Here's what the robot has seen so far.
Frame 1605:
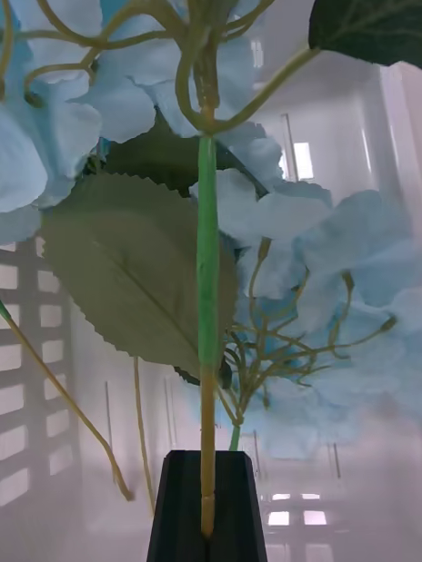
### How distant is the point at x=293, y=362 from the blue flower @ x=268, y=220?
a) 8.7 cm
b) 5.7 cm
a

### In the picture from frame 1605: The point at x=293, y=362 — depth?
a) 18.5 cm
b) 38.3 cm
a

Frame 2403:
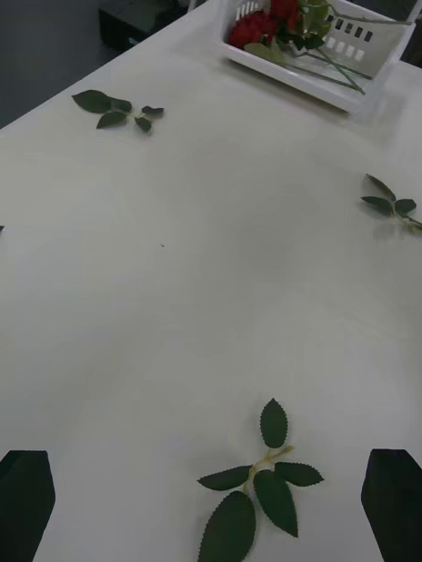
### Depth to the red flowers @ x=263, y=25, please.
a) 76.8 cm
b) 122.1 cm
a

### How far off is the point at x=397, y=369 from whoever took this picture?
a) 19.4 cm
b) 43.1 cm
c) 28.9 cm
b

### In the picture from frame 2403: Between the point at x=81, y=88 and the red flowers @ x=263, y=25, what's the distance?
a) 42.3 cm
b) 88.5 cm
a

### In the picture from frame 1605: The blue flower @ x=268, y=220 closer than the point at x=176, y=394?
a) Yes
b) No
a

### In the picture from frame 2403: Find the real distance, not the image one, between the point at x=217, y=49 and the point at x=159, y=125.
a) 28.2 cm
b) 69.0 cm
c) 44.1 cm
a

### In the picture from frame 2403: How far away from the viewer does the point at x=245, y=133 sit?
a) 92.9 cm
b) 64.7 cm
b

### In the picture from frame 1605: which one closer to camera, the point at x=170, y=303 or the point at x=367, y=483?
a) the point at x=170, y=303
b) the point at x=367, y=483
a

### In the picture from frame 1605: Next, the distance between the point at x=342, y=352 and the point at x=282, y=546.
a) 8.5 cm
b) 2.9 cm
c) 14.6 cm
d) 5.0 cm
c

